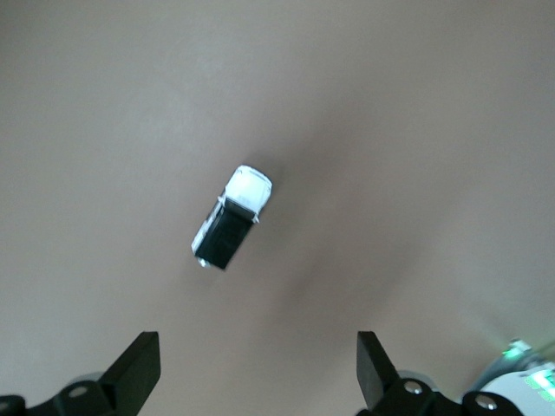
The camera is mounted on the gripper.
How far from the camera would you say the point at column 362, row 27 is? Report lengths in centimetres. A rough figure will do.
Approximately 41 cm.
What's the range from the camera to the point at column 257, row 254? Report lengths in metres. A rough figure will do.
Approximately 0.46 m.
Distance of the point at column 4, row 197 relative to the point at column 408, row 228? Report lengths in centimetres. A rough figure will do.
Approximately 52 cm.
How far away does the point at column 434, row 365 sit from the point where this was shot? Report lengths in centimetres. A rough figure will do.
Approximately 55 cm.
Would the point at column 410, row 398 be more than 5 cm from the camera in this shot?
Yes.
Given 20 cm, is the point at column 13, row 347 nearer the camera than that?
No.
